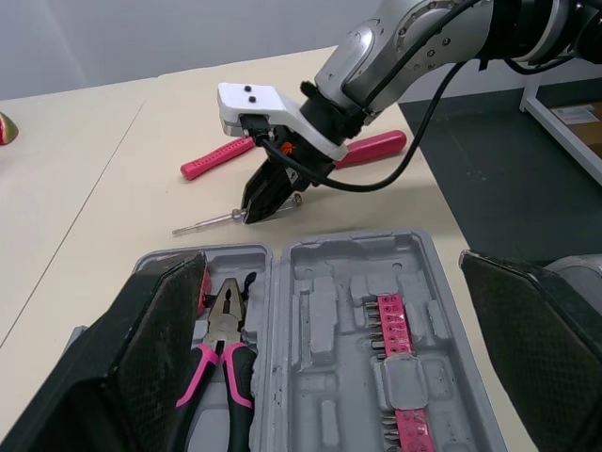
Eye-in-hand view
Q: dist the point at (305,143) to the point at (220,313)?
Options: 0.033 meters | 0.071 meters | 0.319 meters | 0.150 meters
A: 0.150 meters
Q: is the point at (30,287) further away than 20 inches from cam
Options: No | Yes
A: No
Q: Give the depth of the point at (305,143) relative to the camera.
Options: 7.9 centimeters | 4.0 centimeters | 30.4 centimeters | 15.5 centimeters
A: 30.4 centimeters
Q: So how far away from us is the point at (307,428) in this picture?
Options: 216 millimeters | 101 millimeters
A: 216 millimeters
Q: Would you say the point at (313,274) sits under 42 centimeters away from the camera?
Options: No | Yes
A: Yes
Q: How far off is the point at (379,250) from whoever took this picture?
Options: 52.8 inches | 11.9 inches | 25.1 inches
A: 11.9 inches
